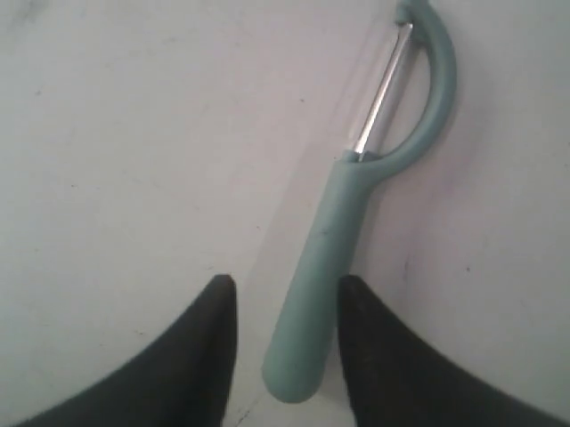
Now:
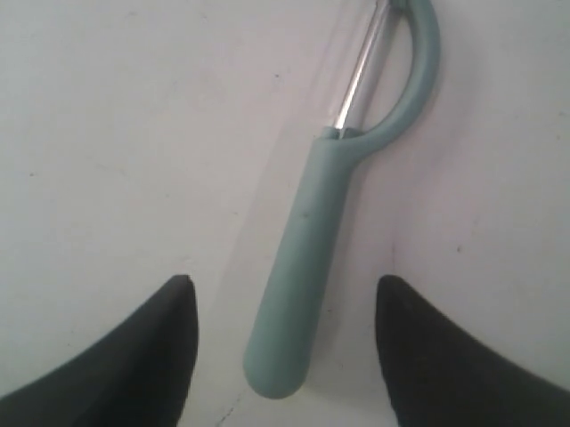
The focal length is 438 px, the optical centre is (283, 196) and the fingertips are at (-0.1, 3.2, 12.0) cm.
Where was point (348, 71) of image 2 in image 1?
[369, 98]
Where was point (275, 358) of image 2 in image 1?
[292, 364]
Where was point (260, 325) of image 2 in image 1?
[279, 332]
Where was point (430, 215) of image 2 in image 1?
[442, 236]
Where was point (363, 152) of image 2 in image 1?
[381, 175]
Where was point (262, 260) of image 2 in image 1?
[282, 273]
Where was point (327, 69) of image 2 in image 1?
[349, 96]
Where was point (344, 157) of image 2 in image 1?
[362, 180]
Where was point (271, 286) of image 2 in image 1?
[290, 296]
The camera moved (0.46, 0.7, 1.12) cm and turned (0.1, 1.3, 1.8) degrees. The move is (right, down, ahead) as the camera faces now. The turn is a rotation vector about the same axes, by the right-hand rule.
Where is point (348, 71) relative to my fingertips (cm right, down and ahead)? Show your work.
Same point in image 1: (369, 98)
Lens distortion: small
With the camera's turn undone = (369, 98) rotated by (-0.1, -1.3, -1.8) degrees = (356, 97)
Shift in y = 97 - 71 = 26 px
Pixels from centre = 97 - 196 = -99 px
Depth = (focal length * move down - pixels from centre * move ahead) / shift = (438 * 0.7 - (-99) * 1.12) / 26 = (306.6 - (-110.88)) / 26 = 417.48 / 26 = 16.1 cm
Right of the camera = (x - centre x) * depth / focal length = (348 - 283) * 16.1 / 438 = 2.4 cm
Down from the camera = (y - centre y) * depth / focal length = (71 - 196) * 16.1 / 438 = -4.6 cm
Offset = (right, down, depth) - fingertips = (2.4, -4.6, 16.1) - (-0.1, 3.2, 12.0) = (2.5, -7.8, 4.1) cm
Would closing now pinch that exact spot? no
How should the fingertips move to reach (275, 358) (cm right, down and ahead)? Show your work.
Same point in image 1: (292, 364)
Lens distortion: small
With the camera's turn undone = (292, 364) rotated by (-0.1, -1.3, -1.8) degrees = (287, 365)
Shift in x = 287 - 275 = 12 px
Pixels from centre = 287 - 283 = 4 px
Depth = (focal length * move right - pixels from centre * move ahead) / shift = (438 * 0.46 - 4 * 1.12) / 12 = (201.48 - 4.48) / 12 = 197 / 12 = 16.4 cm
Right of the camera = (x - centre x) * depth / focal length = (275 - 283) * 16.4 / 438 = -0.3 cm
Down from the camera = (y - centre y) * depth / focal length = (358 - 196) * 16.4 / 438 = 6.1 cm
Offset = (right, down, depth) - fingertips = (-0.3, 6.1, 16.4) - (-0.1, 3.2, 12.0) = (-0.2, 2.9, 4.4) cm
Would closing now pinch that exact spot? no
